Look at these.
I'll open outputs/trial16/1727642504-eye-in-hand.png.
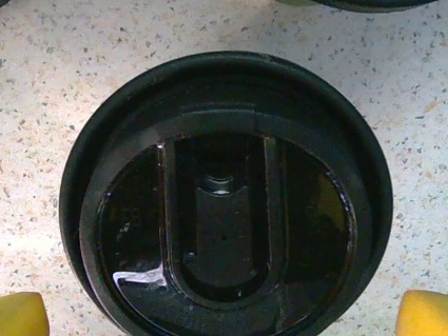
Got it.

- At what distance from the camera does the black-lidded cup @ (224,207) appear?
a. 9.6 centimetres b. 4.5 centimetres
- a
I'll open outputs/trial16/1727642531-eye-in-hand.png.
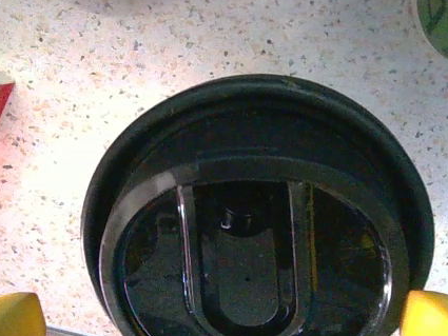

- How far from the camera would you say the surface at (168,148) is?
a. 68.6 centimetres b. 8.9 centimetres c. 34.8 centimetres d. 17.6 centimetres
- b
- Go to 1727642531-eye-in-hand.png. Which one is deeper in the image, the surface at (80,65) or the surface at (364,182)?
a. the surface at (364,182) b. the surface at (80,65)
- b
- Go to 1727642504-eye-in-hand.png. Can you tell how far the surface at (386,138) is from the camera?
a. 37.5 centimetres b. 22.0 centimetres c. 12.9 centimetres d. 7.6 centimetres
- b
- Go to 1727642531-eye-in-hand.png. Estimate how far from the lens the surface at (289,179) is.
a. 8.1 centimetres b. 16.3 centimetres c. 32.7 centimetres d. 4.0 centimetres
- a
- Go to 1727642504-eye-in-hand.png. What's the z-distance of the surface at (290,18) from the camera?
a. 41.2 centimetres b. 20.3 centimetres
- b
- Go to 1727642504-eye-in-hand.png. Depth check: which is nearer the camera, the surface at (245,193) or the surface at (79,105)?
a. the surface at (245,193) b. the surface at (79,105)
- a
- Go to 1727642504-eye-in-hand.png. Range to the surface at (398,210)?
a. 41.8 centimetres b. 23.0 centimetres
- b
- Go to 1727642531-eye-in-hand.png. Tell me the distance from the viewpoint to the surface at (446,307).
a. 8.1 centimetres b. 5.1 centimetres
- a
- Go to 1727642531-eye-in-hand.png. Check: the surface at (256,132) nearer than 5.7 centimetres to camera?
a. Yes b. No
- b
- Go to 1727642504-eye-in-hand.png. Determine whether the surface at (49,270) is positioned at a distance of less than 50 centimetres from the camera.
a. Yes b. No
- a
